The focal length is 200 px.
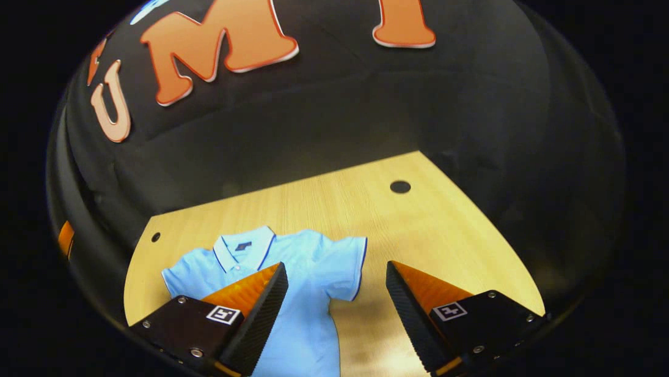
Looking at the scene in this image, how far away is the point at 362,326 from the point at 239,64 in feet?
1.879

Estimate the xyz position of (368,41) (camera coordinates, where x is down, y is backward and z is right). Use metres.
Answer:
(-0.341, -0.291, 0.073)

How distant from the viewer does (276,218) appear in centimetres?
47.2

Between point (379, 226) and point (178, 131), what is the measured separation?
545 mm

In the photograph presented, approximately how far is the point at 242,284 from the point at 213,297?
27 millimetres

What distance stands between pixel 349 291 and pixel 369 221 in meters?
0.178

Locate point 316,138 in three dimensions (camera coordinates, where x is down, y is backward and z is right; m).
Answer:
(-0.141, -0.466, -0.045)

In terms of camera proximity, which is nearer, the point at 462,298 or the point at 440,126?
the point at 462,298

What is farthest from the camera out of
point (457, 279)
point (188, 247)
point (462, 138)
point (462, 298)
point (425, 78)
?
point (462, 138)

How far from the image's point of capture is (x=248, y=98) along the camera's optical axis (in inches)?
13.71

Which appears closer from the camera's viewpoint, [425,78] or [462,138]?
[425,78]

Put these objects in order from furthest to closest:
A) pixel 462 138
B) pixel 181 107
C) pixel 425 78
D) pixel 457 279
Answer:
pixel 462 138 > pixel 425 78 > pixel 181 107 > pixel 457 279

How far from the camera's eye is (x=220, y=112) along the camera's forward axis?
1.165 ft

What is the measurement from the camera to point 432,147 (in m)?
0.545

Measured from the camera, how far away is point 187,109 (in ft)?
1.055

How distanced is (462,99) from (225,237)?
766 millimetres

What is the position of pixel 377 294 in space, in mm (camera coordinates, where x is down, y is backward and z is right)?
(197, -273, 71)

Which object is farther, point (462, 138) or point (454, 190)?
point (462, 138)

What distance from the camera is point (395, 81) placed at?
37.3 centimetres

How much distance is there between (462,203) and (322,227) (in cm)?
32.9

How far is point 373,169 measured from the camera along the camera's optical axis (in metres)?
0.564

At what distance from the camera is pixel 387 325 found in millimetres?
221

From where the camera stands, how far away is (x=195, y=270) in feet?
1.139
